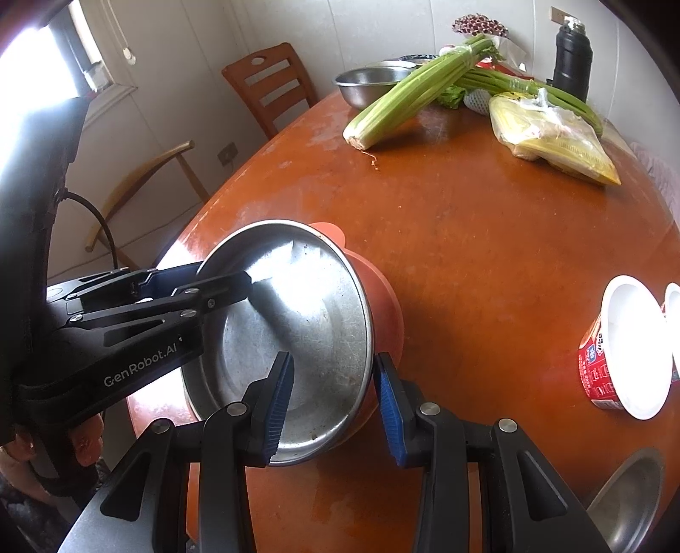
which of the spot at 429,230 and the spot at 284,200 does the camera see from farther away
The spot at 284,200.

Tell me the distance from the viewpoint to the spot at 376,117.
271 mm.

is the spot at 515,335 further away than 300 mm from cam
No.

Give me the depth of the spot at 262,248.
157 mm.

